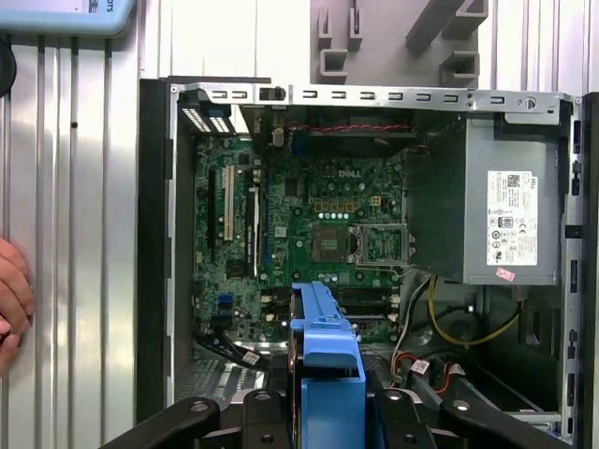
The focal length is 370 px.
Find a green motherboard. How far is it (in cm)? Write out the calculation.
Pixel: (284, 217)
Endpoints: (196, 238), (408, 240)
Size in the image = √((408 - 196)² + (240 - 238)²) = 212 px
Physical size ≈ 24.4 cm
Distance from the camera = focal length · physical size / size in the image = 370 · 24.4 / 212 = 42.6 cm
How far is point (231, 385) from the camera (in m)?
0.363
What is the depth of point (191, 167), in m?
0.406
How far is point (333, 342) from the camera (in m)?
0.130
